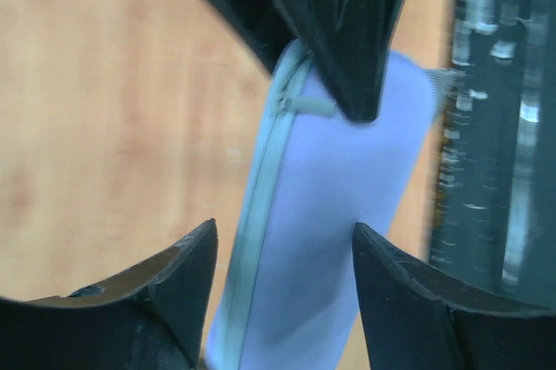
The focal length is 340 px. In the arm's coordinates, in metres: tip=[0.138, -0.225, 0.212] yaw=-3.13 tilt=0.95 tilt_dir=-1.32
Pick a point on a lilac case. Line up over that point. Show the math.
Lilac case: at (333, 165)
Spot straight below the gripper: (285, 227)
Error right in the picture ≈ 0.023 m
Error up in the picture ≈ 0.026 m
Picture right, in the arm's axes = (cos(yaw), sin(yaw)) = (cos(-3.13), sin(-3.13)) = (-1.000, -0.012)
Picture up, in the arm's axes = (-sin(yaw), cos(yaw)) = (0.012, -1.000)
Move = error right × picture right + error up × picture up = 0.023 × (-1.000, -0.012) + 0.026 × (0.012, -1.000) = (-0.023, -0.026) m
Target = tip + move = (0.138, -0.225) + (-0.023, -0.026) = (0.115, -0.251) m
Length of the move = √((-0.023)² + (-0.026)²) = 0.035 m
Lined up before the move (within 0.02 m)? 0.035 ≥ 0.02, so no
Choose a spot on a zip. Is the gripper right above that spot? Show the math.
Zip: at (288, 104)
Spot straight below the gripper: (285, 227)
Error right in the picture ≈ 0.009 m
Error up in the picture ≈ 0.048 m
Picture right, in the arm's axes = (cos(yaw), sin(yaw)) = (cos(-3.13), sin(-3.13)) = (-1.000, -0.012)
Picture up, in the arm's axes = (-sin(yaw), cos(yaw)) = (0.012, -1.000)
Move = error right × picture right + error up × picture up = 0.009 × (-1.000, -0.012) + 0.048 × (0.012, -1.000) = (-0.008, -0.048) m
Target = tip + move = (0.138, -0.225) + (-0.008, -0.048) = (0.130, -0.273) m
Length of the move = √((-0.008)² + (-0.048)²) = 0.049 m
Lined up (within 0.02 m)? 0.049 ≥ 0.02, so no
